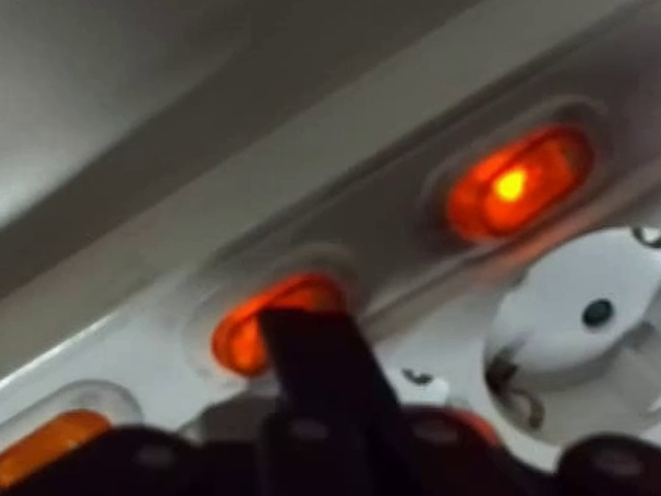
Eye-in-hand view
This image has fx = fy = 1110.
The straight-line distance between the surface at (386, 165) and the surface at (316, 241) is 1.5 centimeters.
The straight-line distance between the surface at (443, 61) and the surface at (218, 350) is 5.7 centimeters.
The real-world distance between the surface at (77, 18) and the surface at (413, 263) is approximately 6.9 centimeters.
